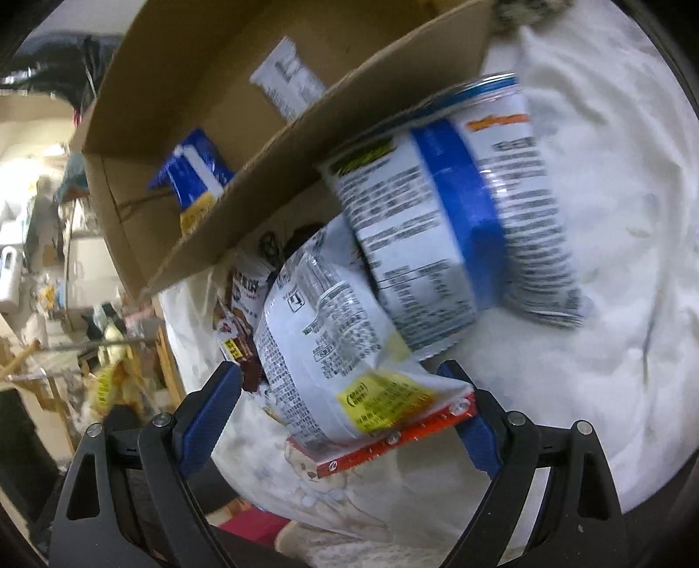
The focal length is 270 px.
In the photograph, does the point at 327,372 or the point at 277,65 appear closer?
the point at 327,372

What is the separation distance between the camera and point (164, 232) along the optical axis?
0.22 meters

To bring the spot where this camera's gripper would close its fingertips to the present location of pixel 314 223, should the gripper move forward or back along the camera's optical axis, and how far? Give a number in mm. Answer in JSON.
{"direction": "forward", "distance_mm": 40}

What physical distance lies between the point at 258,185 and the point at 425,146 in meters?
0.07

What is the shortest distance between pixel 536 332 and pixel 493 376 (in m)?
0.03

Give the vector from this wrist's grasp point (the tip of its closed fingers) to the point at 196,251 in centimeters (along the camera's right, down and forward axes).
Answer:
(-9.0, -6.1, 2.1)

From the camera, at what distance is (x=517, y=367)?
10.2cm

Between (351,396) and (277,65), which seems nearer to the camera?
(351,396)

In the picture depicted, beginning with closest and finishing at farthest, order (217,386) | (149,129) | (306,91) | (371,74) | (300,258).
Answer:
(371,74) → (217,386) → (300,258) → (306,91) → (149,129)

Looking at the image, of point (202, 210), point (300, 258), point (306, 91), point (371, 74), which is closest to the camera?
point (371, 74)

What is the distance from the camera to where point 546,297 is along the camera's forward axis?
82 millimetres

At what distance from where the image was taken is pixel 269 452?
0.21 m

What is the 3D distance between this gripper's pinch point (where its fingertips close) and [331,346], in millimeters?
30

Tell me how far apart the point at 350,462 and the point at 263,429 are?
0.456ft

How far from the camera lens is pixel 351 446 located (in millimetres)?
105

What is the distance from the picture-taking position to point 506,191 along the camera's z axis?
69mm

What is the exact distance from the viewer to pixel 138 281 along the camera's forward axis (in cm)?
18.7

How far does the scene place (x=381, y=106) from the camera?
86 millimetres

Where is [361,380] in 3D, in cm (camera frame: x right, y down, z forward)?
(0.8, 3.2, 9.3)

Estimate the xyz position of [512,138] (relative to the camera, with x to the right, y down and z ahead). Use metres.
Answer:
(0.058, -0.051, 0.066)

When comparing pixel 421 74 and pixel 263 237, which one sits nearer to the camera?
pixel 421 74

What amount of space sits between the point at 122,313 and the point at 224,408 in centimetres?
243.0

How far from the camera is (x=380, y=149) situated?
0.302ft

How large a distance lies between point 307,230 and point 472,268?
116 mm

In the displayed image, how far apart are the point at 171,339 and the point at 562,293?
1.478ft

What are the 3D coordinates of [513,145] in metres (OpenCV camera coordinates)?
(0.058, -0.048, 0.066)

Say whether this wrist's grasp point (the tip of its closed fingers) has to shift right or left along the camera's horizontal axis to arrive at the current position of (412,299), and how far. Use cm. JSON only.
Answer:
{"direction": "right", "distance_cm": 2.4}
